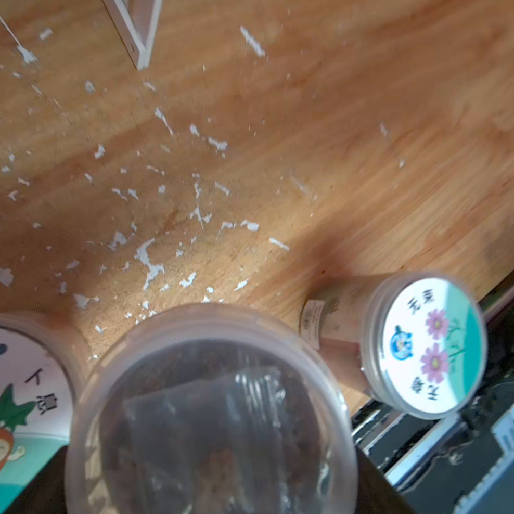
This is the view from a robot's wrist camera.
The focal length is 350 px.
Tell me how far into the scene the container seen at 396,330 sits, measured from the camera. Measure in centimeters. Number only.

20.4

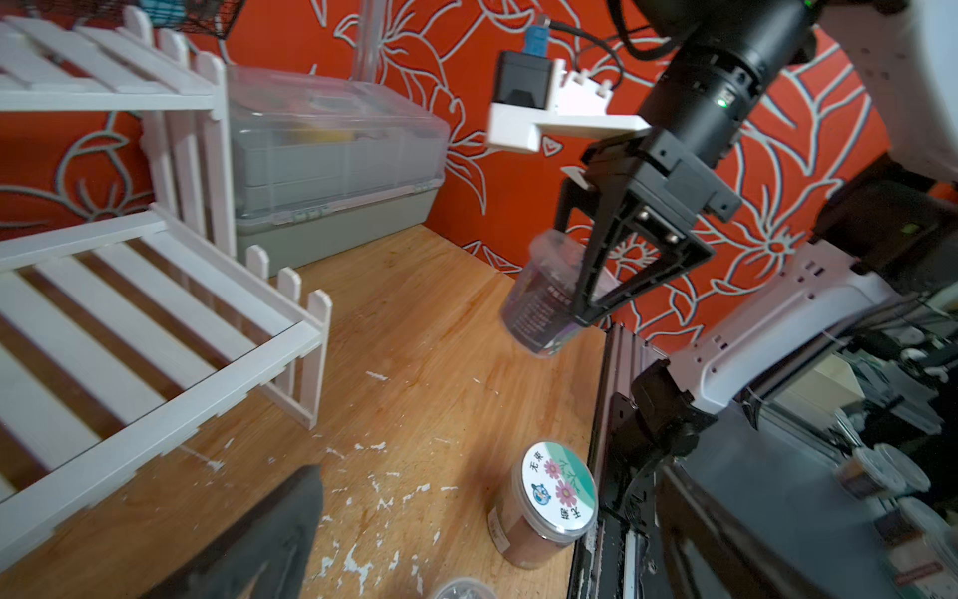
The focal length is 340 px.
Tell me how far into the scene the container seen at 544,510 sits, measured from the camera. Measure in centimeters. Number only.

29.4

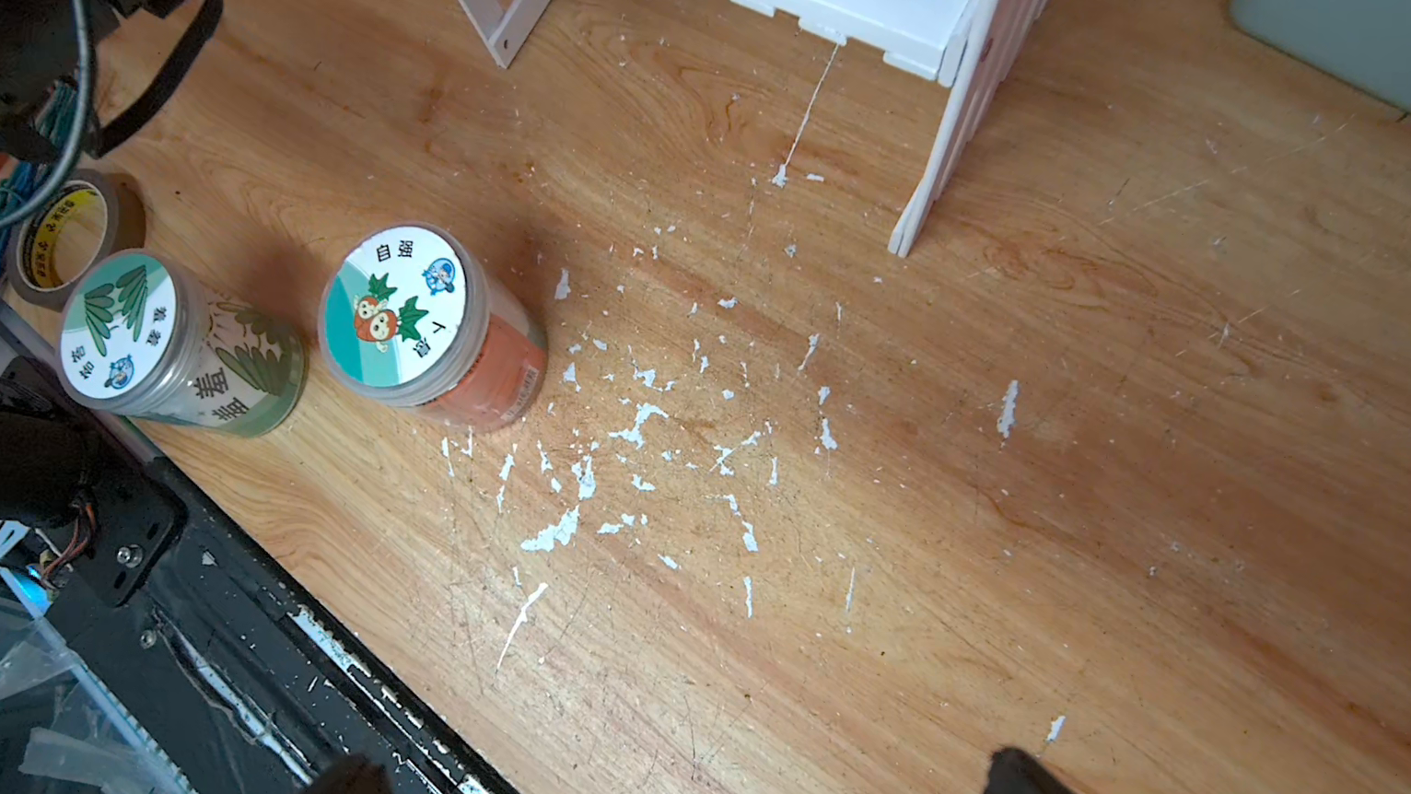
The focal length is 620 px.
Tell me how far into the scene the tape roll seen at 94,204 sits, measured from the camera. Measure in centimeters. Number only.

45.8

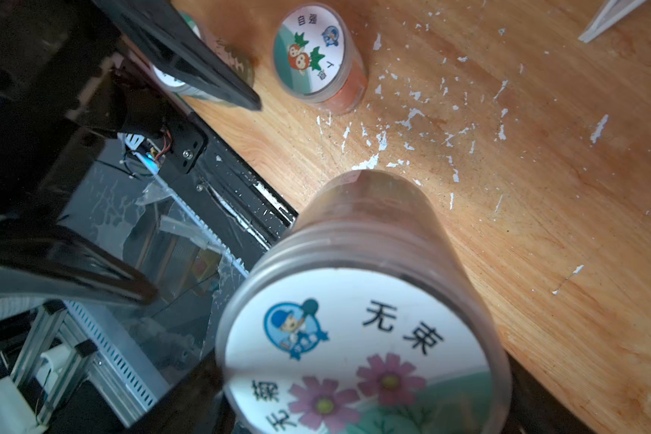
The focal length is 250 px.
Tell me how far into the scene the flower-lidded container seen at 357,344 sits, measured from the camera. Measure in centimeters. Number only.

7.4

